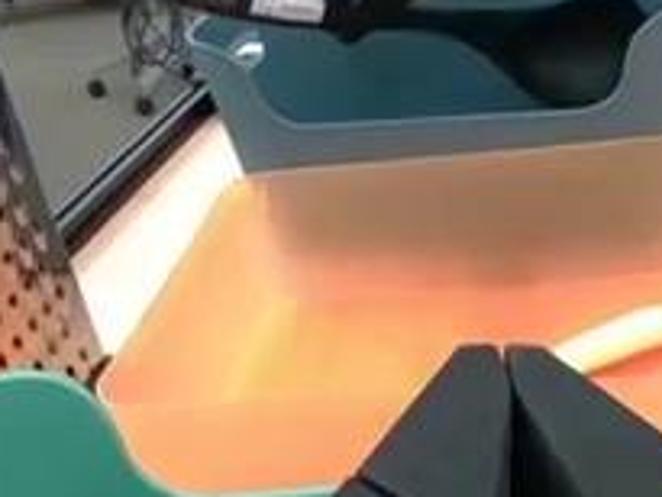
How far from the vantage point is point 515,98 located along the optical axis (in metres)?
0.634

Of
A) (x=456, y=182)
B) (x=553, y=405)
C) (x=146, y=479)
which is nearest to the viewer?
(x=553, y=405)

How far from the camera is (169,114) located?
0.795 m

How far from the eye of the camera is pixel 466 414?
87mm

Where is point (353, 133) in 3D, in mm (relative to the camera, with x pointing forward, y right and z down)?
(513, 12, -56)

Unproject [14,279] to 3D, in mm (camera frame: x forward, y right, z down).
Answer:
(425, -125, 12)

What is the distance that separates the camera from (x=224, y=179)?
2.273ft

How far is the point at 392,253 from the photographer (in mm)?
507

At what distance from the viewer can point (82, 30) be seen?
4.488 metres

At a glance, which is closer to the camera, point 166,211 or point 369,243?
point 369,243

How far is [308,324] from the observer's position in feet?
1.645

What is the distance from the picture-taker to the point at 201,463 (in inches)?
13.60

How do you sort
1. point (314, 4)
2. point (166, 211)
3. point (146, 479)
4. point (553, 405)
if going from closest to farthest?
point (553, 405), point (146, 479), point (314, 4), point (166, 211)

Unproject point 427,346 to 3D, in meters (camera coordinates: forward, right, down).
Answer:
(0.464, 0.044, 0.044)

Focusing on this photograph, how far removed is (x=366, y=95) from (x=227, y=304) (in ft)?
0.758

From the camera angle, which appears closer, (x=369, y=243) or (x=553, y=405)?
(x=553, y=405)

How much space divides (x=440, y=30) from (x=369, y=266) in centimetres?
17.5

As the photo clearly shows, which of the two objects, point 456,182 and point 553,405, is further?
point 456,182

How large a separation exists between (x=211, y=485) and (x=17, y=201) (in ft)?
0.508

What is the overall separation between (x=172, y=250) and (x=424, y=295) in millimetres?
172

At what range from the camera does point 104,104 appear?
3619 mm

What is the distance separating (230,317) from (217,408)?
0.442ft

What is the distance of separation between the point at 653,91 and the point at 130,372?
26.9 cm
